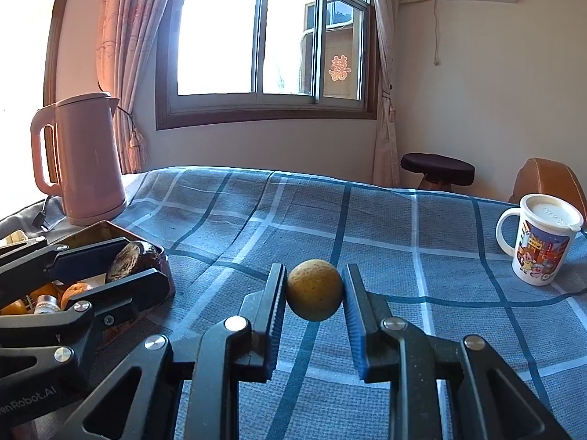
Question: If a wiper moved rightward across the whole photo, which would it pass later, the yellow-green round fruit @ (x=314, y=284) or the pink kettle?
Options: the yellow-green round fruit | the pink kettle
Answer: the yellow-green round fruit

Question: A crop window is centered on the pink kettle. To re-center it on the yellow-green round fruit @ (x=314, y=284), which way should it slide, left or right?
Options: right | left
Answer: right

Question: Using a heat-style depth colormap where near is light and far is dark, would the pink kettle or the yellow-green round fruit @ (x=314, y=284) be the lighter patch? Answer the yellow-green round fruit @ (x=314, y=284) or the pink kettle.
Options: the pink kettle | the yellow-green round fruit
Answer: the yellow-green round fruit

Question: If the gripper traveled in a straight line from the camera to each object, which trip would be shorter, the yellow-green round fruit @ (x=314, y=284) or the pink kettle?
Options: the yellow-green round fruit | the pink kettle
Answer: the yellow-green round fruit

